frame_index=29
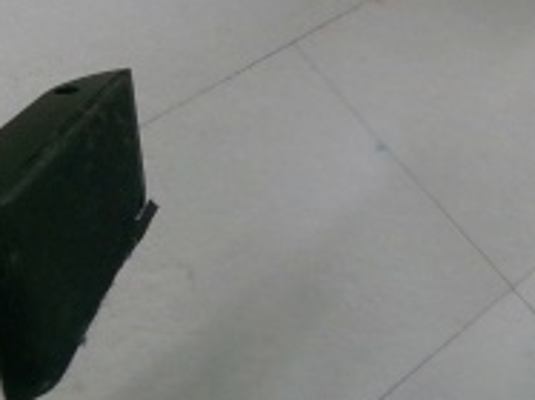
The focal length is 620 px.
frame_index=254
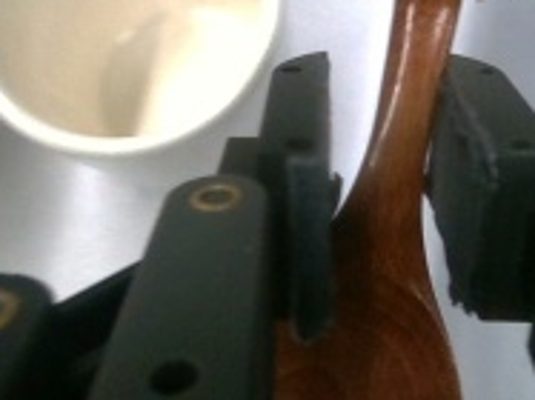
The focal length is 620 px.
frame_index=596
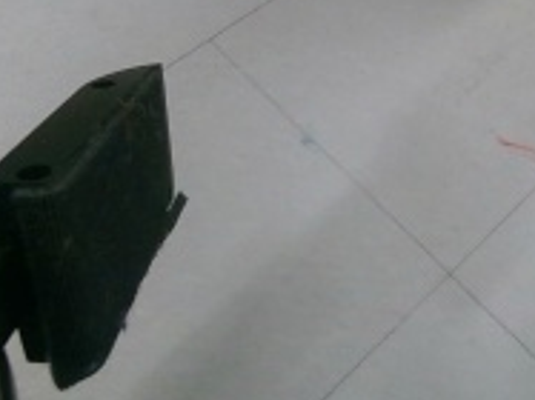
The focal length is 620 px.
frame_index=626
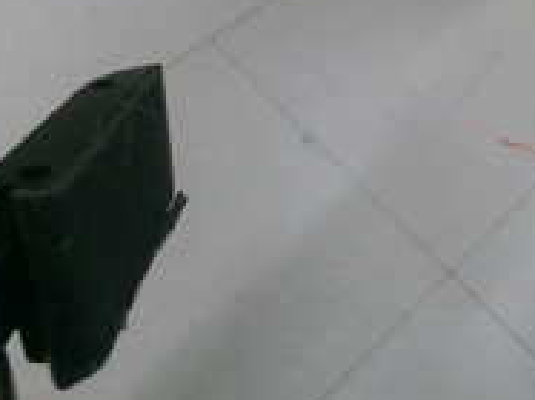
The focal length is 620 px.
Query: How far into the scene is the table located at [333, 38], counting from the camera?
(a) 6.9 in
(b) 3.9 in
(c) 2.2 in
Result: a
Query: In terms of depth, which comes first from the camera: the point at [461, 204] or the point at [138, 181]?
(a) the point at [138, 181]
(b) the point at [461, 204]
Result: a
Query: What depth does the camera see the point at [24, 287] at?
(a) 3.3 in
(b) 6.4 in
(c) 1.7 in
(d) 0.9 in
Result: a
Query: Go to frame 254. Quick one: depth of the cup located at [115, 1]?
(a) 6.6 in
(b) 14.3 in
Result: a
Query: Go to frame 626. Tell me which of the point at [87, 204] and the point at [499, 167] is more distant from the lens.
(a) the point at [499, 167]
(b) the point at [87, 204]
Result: a
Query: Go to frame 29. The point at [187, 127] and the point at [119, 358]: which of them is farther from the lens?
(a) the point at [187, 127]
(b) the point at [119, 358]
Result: a
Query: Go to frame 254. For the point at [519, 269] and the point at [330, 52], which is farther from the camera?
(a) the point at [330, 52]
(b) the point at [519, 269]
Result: a
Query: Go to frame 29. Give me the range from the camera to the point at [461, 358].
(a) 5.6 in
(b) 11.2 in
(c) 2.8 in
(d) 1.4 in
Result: a
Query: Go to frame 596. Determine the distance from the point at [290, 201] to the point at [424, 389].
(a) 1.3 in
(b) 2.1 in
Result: b
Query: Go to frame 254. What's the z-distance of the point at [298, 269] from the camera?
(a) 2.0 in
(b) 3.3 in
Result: b
